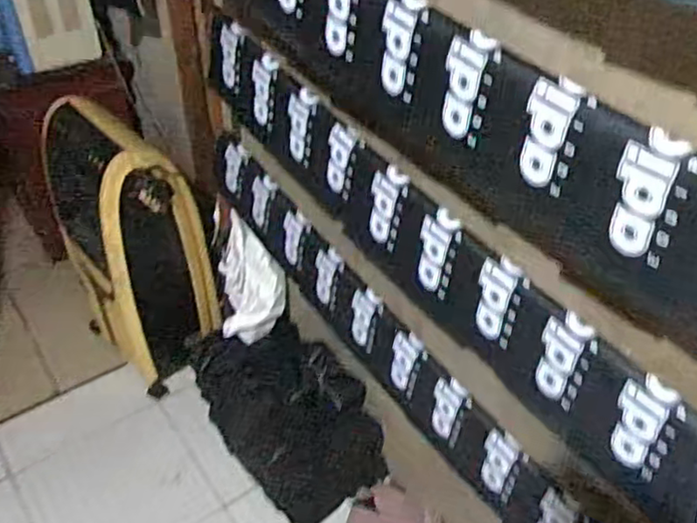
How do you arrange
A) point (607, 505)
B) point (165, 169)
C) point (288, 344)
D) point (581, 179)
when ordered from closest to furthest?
point (581, 179) → point (607, 505) → point (165, 169) → point (288, 344)

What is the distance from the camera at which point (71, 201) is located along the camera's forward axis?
1703 mm

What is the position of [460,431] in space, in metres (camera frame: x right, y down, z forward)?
(0.189, 0.288, 1.121)

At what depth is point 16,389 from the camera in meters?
1.796

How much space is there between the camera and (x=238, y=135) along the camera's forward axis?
1441mm

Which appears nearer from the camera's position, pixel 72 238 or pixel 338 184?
pixel 338 184

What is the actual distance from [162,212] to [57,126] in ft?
1.016

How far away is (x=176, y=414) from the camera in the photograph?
1.719m

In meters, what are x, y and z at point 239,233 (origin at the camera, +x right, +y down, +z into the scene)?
(-0.267, -0.067, 1.662)

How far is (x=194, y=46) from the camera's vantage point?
1.613m

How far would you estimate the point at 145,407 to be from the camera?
68.64 inches

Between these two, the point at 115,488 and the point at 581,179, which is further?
the point at 115,488

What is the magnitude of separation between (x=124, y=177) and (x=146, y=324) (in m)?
0.422

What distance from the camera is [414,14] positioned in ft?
2.738

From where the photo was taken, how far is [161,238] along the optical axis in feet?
5.304

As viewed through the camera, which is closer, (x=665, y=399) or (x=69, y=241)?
(x=665, y=399)

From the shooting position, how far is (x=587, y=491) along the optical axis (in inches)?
38.29

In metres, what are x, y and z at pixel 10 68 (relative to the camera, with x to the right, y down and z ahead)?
(-0.915, -0.523, 1.878)

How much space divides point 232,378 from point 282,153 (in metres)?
0.681

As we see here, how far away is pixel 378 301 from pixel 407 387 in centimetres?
16.5

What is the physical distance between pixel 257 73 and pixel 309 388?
0.793 meters

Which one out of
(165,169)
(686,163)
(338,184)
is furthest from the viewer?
(165,169)

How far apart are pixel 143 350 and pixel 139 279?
0.731 ft
